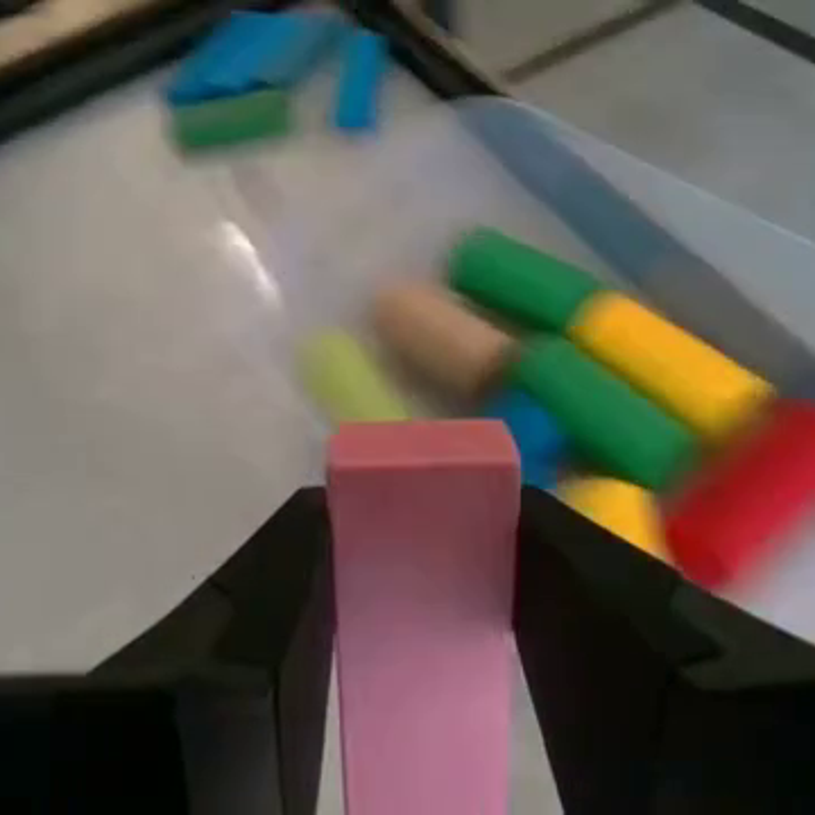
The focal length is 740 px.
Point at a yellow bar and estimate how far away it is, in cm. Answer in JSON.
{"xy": [709, 392], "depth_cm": 24.7}
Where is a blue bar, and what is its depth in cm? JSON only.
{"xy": [356, 103], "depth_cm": 41.4}
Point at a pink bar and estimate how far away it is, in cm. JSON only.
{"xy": [422, 474], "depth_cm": 9.3}
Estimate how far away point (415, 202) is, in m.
0.375
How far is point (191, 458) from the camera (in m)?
0.321
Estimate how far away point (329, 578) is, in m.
0.088
